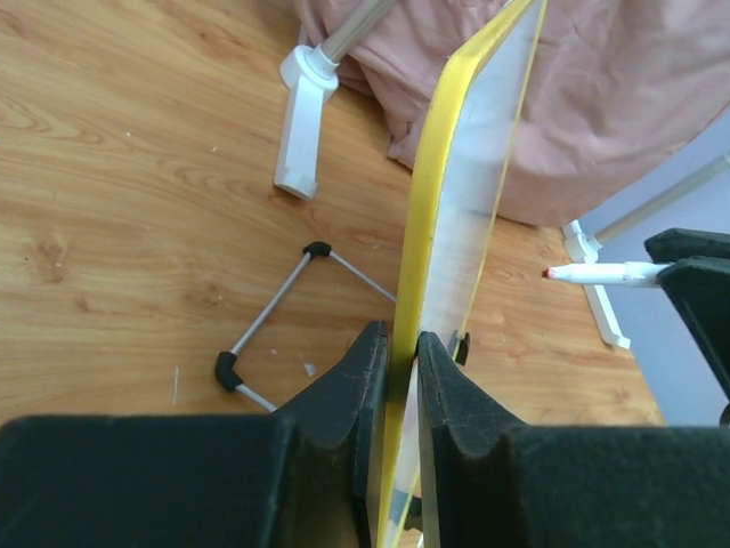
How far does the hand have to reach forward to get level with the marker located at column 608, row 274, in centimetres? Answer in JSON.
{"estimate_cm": 3.9}
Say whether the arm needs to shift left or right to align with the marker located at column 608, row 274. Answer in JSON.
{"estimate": "right"}
